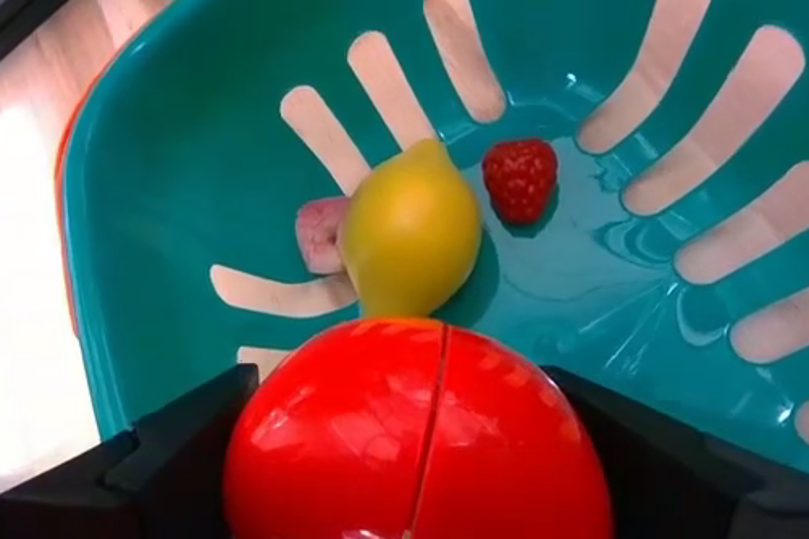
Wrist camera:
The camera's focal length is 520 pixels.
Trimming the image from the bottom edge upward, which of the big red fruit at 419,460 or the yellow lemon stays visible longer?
The yellow lemon.
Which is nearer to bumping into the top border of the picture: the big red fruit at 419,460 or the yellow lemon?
The yellow lemon.
